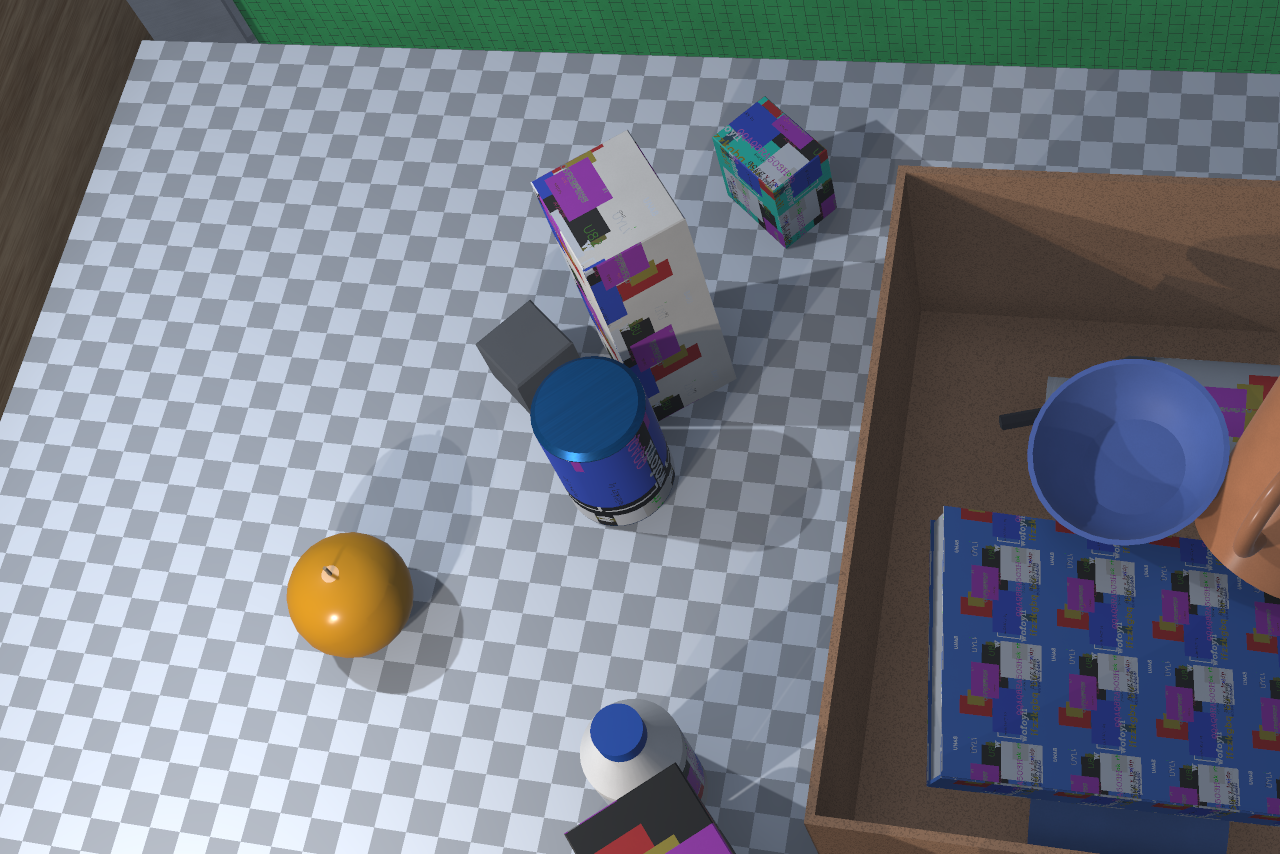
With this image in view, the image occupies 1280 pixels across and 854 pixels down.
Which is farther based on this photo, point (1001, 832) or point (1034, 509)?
point (1034, 509)

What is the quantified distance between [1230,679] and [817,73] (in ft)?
1.850

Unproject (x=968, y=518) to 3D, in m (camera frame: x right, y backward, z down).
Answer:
(0.181, -0.969, 0.050)

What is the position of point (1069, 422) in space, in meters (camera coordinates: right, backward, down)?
(0.244, -0.998, -0.003)

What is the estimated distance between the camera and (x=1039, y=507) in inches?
44.06

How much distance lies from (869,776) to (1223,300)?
376 mm

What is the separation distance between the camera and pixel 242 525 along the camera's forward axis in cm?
123.3

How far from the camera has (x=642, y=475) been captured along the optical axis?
1.123 metres

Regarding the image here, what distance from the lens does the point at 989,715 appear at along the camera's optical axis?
36.51 inches

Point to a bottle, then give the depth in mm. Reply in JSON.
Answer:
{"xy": [636, 749], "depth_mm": 973}

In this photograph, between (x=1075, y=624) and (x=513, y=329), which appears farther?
(x=513, y=329)

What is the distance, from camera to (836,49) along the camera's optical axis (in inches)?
60.39

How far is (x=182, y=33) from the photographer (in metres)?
2.350

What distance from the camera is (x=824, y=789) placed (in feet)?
3.019

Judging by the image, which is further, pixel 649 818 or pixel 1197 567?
pixel 1197 567

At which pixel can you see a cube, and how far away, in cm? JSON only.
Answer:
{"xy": [525, 351], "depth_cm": 119.2}

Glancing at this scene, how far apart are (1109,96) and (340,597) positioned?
0.639 m

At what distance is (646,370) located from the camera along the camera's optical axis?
1.143m

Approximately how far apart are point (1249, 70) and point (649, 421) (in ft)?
2.227
